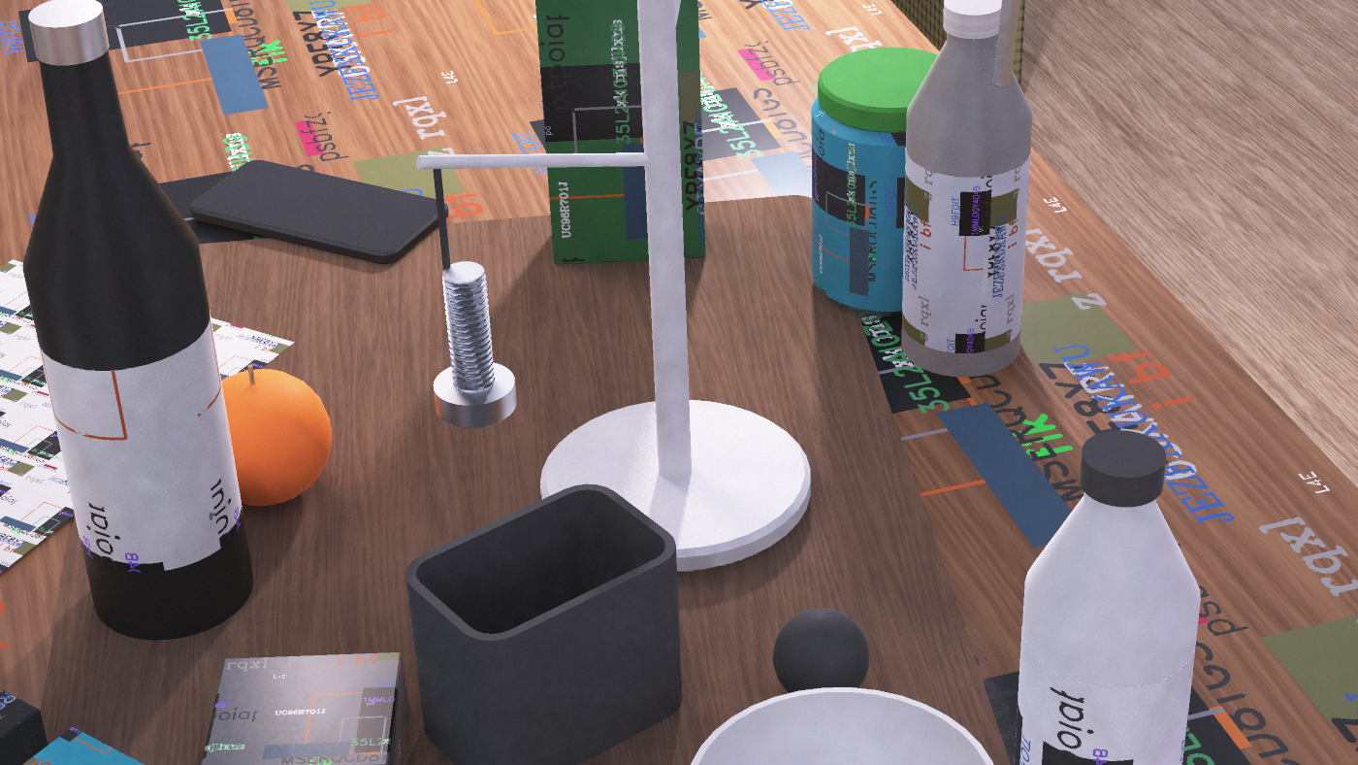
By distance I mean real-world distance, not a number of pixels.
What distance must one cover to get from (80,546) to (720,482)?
319 mm

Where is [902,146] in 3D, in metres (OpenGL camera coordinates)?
(0.120, 0.126, -1.265)

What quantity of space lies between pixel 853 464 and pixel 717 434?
7.1cm

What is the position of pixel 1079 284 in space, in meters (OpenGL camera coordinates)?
(0.229, 0.056, -1.354)

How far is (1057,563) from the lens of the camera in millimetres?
871

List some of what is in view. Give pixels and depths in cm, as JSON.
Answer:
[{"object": "bottle", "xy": [129, 357], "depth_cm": 102.4}, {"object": "phone", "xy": [319, 211], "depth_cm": 143.6}]

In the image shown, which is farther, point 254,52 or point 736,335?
point 254,52

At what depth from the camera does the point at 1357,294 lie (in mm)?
2706

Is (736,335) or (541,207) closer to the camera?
(736,335)

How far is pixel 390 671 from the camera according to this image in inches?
40.89

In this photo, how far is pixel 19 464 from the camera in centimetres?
123.3

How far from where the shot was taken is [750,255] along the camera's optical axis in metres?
1.391

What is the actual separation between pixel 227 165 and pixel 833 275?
1.399 feet

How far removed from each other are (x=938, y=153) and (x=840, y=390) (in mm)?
142

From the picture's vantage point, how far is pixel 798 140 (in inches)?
59.68

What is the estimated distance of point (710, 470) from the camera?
3.885 ft

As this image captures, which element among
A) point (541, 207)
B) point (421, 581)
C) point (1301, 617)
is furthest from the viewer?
point (541, 207)

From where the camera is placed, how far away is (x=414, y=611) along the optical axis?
3.289 feet
